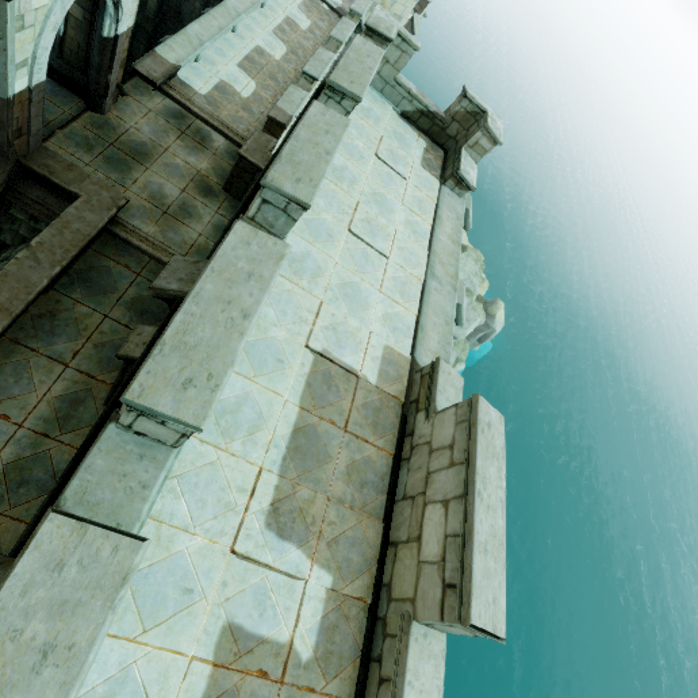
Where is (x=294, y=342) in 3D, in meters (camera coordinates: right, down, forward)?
(-0.74, -0.11, 5.86)

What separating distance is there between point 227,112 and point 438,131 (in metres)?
7.67

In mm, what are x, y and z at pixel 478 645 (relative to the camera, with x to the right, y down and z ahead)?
(13982, 31745, 49300)

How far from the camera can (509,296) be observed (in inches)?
2545

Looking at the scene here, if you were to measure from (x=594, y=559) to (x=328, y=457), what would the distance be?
60.1 m

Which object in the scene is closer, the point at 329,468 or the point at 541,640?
the point at 329,468

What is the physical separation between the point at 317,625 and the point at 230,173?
10943 millimetres

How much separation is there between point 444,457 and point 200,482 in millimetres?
2771

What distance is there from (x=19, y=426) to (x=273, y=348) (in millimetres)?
5428

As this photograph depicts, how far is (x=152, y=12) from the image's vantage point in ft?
64.7

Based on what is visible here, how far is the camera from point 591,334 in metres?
78.2

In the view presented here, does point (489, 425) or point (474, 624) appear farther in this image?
point (489, 425)

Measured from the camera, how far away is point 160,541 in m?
4.17

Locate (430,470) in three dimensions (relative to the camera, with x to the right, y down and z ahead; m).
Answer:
(1.01, 1.45, 5.43)

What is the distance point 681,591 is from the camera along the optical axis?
5840 centimetres

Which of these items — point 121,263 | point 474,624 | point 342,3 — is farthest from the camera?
point 342,3

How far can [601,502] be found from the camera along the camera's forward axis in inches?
2098

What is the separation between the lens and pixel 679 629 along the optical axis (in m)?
53.7

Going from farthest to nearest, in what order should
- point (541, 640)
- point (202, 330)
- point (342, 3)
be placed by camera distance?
point (541, 640)
point (342, 3)
point (202, 330)

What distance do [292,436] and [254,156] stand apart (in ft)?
29.2

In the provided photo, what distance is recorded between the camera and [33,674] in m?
2.45

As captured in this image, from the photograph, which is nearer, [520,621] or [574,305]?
[520,621]

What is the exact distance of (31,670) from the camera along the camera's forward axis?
245 centimetres
